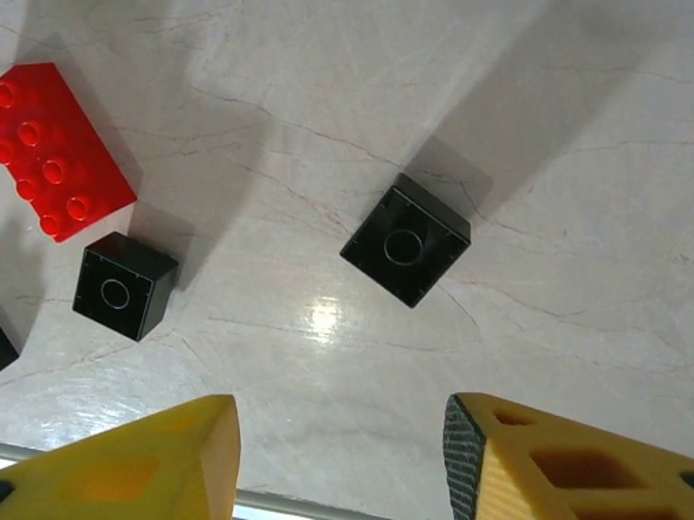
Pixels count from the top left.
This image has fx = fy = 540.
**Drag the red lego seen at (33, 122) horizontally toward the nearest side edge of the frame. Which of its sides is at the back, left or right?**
Right.

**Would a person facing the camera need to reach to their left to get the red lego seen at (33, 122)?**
No.

